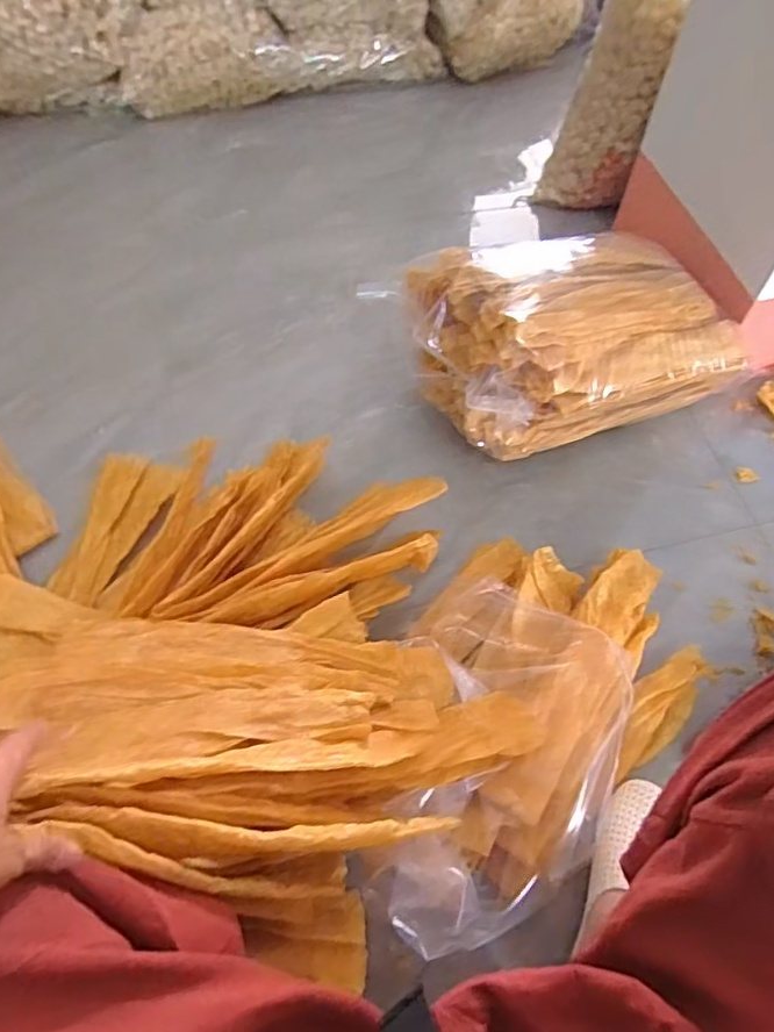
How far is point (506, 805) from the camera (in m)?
0.661
